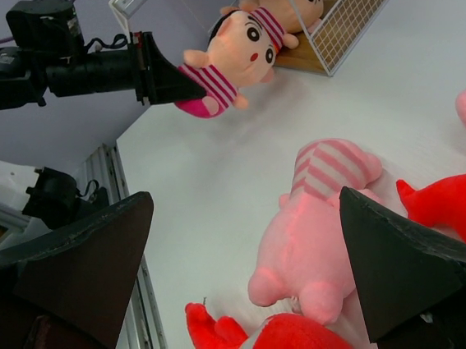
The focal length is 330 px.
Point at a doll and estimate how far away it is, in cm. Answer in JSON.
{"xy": [237, 61], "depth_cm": 45.3}
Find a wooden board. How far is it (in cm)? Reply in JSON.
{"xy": [352, 14], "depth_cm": 55.0}
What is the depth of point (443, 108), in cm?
38.1
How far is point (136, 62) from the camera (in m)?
0.427
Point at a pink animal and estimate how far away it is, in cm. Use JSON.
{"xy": [302, 263], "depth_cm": 29.1}
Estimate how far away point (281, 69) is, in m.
0.608
